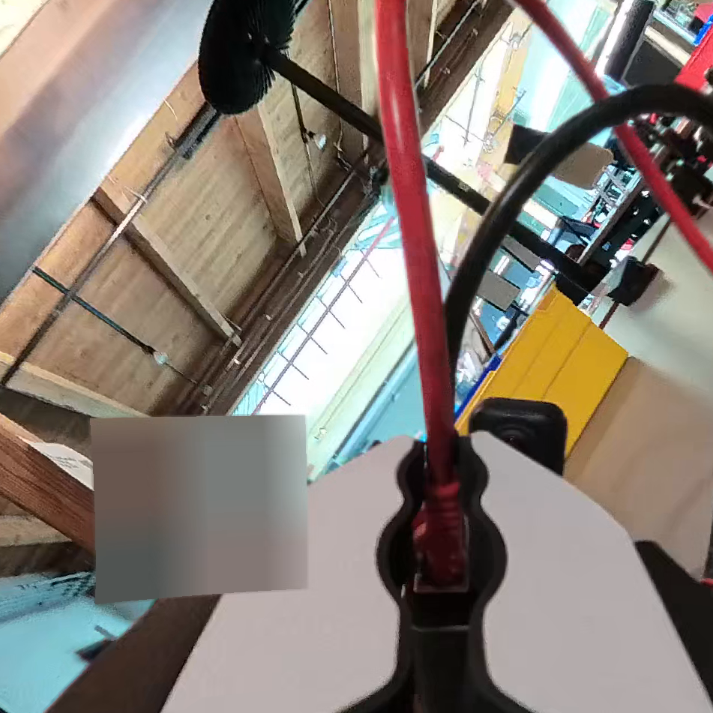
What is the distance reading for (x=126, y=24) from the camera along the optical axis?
105.91 inches

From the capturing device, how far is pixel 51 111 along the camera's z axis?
2.62 m

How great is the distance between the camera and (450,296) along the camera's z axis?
0.398 ft

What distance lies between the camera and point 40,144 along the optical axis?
258.6cm

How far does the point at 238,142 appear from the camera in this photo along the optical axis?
5.45 metres

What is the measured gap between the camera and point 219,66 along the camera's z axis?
1932 millimetres

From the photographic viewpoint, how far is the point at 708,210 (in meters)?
0.68

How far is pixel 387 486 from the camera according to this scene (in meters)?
0.11
